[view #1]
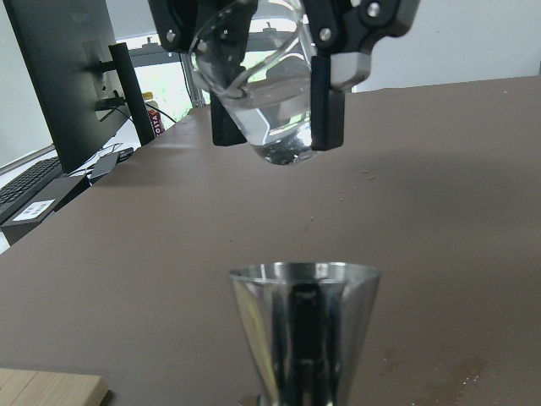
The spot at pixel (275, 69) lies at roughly 5.9 in from the camera.
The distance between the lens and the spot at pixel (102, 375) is 13.6 in.
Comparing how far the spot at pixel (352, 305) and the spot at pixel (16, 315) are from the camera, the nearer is the spot at pixel (352, 305).
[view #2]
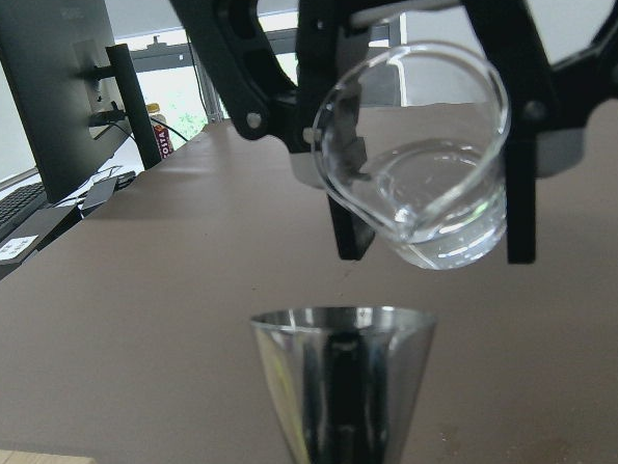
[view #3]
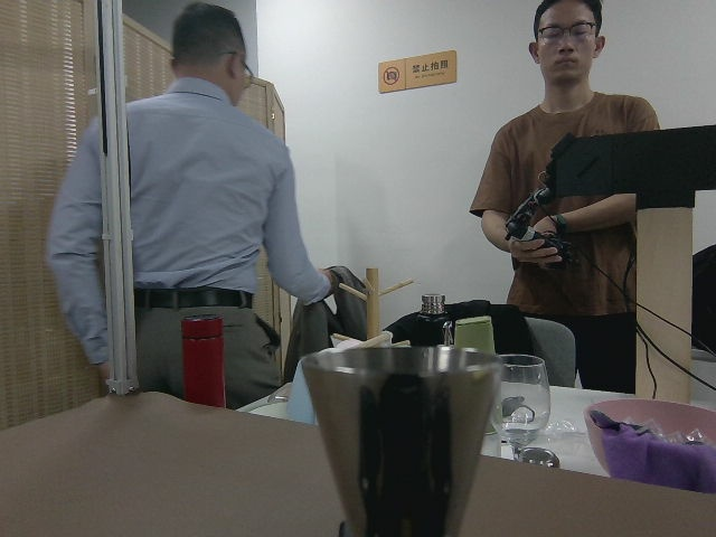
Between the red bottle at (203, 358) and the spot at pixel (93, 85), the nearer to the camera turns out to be the red bottle at (203, 358).
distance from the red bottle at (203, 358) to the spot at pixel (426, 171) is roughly 77.7 in
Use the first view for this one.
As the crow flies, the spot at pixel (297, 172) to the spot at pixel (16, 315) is 17.6 in.
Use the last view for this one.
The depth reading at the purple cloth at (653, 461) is 23.8 in.
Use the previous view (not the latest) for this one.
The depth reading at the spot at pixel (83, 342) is 18.3 in.
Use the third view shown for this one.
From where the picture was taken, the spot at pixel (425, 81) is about 100.5 in away.
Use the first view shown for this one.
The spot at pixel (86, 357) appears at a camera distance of 14.4 in.
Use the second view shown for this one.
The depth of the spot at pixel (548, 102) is 4.6 in.
